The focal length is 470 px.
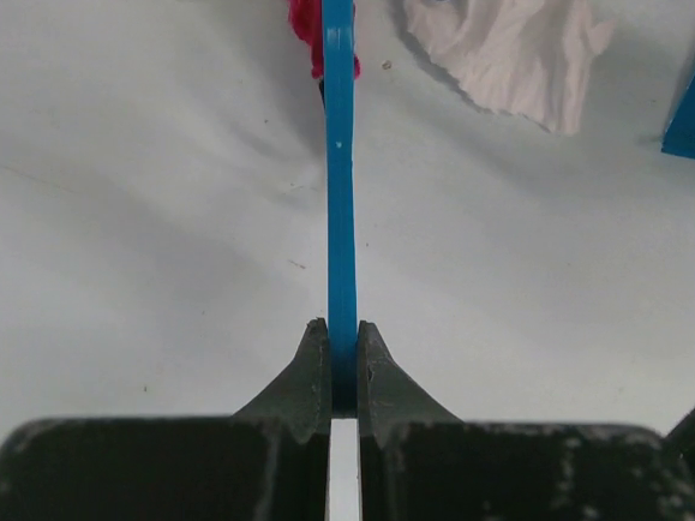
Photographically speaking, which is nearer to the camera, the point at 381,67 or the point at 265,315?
the point at 381,67

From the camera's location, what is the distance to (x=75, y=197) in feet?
0.78

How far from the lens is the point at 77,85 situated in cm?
22.1

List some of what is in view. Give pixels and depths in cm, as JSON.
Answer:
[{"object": "magenta wad", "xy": [304, 15], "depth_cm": 20.1}, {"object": "white wad", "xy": [516, 49], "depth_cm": 21.2}, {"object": "blade", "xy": [340, 199], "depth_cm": 13.6}]

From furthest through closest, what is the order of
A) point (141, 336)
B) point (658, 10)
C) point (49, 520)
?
1. point (141, 336)
2. point (658, 10)
3. point (49, 520)

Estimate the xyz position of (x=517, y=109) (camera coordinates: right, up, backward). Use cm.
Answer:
(7.9, 7.0, -21.9)

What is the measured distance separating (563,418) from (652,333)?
0.222 ft

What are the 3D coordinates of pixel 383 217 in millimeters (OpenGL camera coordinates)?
(18, 21, -235)

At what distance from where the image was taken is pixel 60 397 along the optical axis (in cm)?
27.0

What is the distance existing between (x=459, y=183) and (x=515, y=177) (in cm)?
2.7

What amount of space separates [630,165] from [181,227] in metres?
0.22

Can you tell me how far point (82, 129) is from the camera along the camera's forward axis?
227mm

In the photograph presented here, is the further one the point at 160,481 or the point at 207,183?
the point at 207,183

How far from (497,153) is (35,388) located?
0.935 feet

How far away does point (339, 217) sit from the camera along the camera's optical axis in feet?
0.44

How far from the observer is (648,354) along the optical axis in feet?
0.83

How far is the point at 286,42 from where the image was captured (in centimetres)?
21.3

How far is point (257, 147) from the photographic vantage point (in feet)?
0.74
